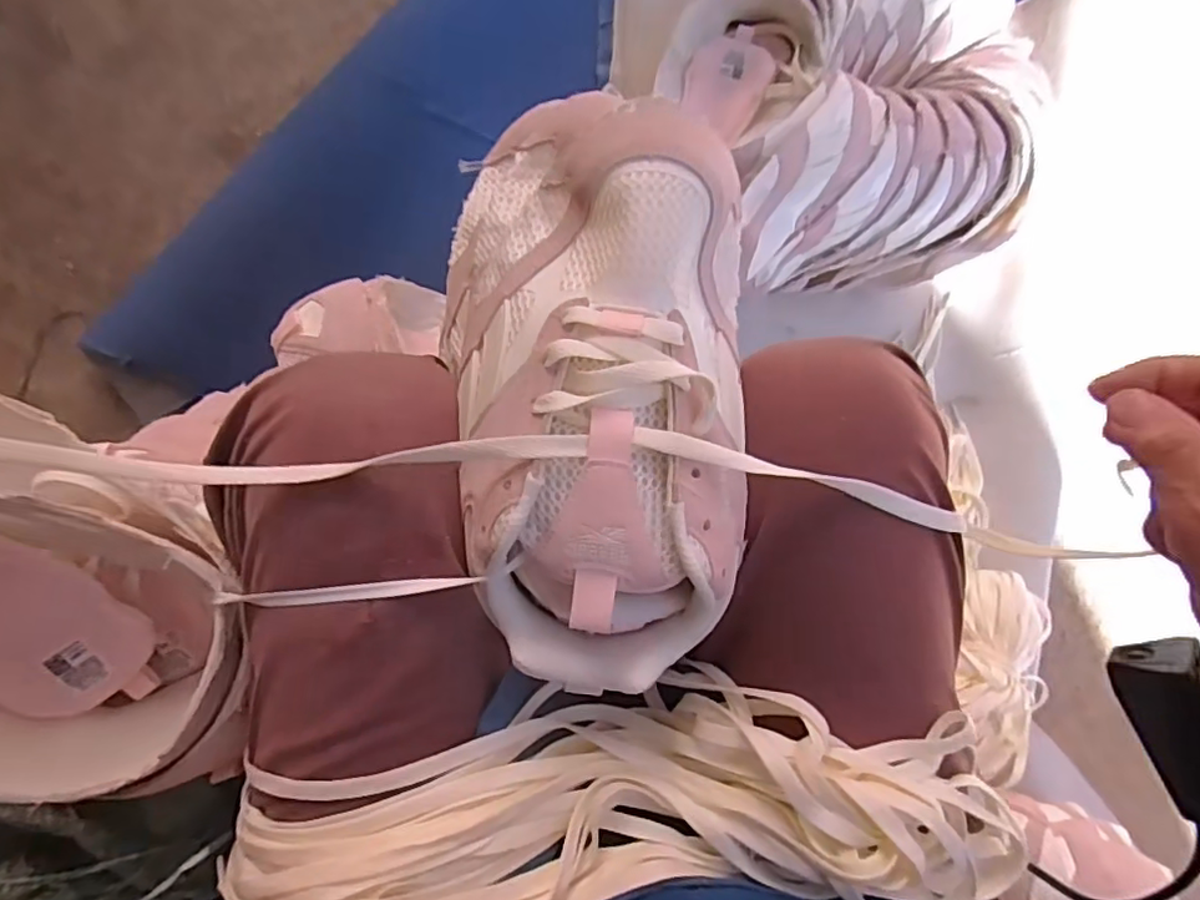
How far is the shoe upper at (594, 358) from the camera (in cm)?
26.7
